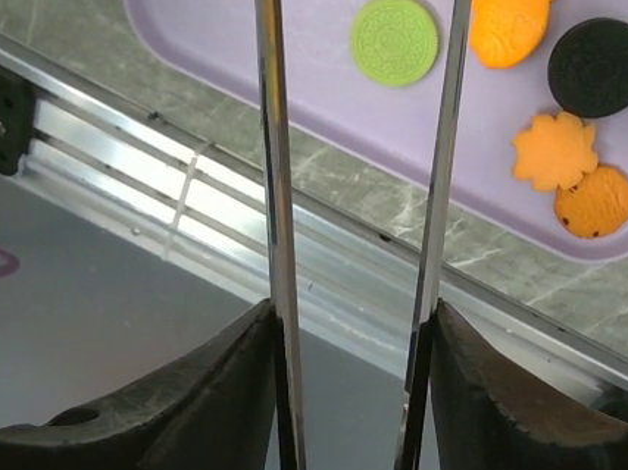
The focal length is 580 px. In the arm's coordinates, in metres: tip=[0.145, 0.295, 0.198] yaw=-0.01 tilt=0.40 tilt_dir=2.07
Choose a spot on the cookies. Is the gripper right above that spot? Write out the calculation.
Cookies: at (511, 16)
Spot straight below the gripper: (438, 106)
Error right in the image ≈ 0.032 m
Error up in the image ≈ 0.048 m
Image right, in the arm's axes = (cos(yaw), sin(yaw)) = (cos(-0.01), sin(-0.01)) = (1.000, -0.010)
Image up, in the arm's axes = (-sin(yaw), cos(yaw)) = (0.010, 1.000)
Move = error right · image right + error up · image up = 0.032 · (1.000, -0.010) + 0.048 · (0.010, 1.000) = (0.032, 0.048) m
Target = tip + move = (0.145, 0.295) + (0.032, 0.048) = (0.177, 0.343) m
Distance to move = √(0.032² + 0.048²) = 0.058 m
Lined up (within 0.02 m)? 0.058 ≥ 0.02, so no
